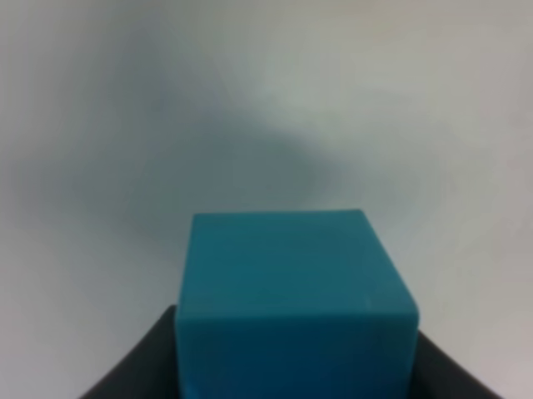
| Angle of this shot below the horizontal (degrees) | 74 |
